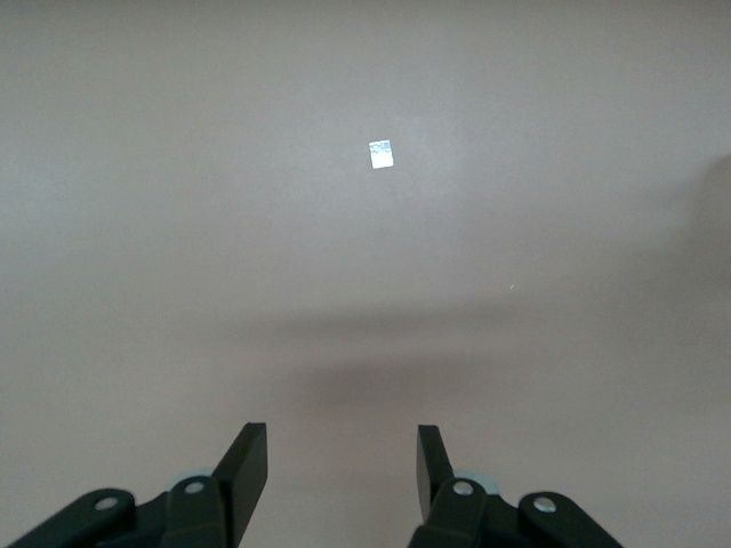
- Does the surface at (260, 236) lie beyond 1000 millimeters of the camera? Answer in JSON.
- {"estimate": false}
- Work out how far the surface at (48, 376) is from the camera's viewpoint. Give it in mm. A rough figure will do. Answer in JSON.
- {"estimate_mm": 587}
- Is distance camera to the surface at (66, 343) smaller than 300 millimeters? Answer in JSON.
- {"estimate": false}
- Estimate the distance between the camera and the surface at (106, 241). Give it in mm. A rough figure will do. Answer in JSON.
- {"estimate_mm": 554}
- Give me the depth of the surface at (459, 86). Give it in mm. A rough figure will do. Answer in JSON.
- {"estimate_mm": 508}
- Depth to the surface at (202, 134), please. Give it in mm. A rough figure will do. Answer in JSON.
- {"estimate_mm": 529}
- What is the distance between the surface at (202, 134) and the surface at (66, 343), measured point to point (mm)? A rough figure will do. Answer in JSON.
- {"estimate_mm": 330}
